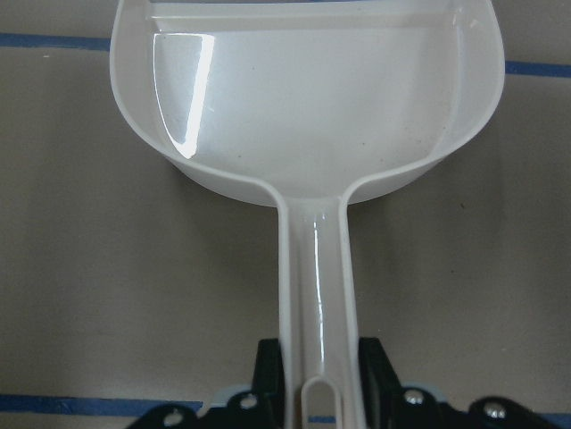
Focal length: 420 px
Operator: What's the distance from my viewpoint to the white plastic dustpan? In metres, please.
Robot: 0.268 m
